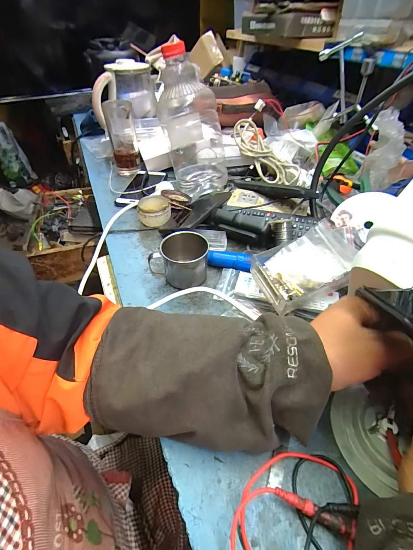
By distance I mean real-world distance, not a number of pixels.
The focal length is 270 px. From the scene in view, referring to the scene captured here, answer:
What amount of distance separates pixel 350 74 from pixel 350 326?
0.614 m

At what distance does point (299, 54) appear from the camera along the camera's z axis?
0.674 m

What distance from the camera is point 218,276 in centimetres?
43.3

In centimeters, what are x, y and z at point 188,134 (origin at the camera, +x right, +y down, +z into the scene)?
(-4.0, -31.7, 61.2)

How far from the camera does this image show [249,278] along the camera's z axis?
1.325ft

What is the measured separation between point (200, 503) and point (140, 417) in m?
0.090

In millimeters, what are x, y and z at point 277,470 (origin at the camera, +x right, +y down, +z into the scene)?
(65, 178, 248)

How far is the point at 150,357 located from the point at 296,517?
18.1cm

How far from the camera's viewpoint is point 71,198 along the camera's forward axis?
79.4 centimetres

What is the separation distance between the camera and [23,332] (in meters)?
0.209

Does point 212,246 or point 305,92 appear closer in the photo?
point 212,246

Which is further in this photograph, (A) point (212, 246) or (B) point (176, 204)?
(B) point (176, 204)

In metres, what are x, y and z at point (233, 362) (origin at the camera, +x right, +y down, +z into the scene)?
(0.022, 0.071, 0.221)

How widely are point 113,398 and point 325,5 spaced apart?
851mm

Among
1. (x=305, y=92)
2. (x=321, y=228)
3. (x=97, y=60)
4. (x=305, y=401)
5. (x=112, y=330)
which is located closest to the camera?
(x=305, y=401)

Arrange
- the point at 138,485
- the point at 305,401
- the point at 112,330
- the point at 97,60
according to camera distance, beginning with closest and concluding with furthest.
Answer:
the point at 305,401, the point at 112,330, the point at 138,485, the point at 97,60

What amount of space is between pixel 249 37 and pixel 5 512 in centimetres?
104.8

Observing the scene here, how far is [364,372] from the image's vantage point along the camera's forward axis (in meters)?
0.219

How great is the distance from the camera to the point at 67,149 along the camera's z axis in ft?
3.897

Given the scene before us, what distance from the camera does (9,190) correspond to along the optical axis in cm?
160.3

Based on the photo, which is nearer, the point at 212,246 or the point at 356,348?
the point at 356,348

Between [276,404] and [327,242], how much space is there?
242 mm

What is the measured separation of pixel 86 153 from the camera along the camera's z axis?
80.8 centimetres
